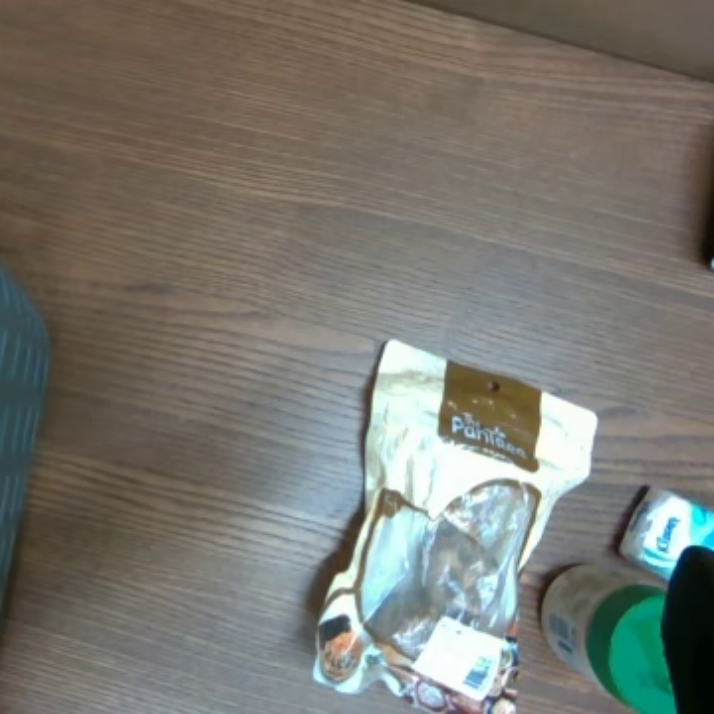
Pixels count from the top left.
Input: how far forward must the claw go to be level with the printed barcode seen at (478,675)
Output: Measured along the approach axis, the fingertips are short of the printed barcode seen at (478,675) by 7.6 in.
Input: how much do we shift the wrist sideways to center the fingers on the printed barcode seen at (478,675)
Output: The TCP must translate sideways to align with the printed barcode seen at (478,675), by 4.7 in to the right.
Input: how far is the printed barcode seen at (478,675) off the gripper line vertically in the hand cam
Output: Viewed through the wrist-mounted camera, the printed barcode seen at (478,675) is displaced vertically from the gripper's boresight by 10.6 in down.
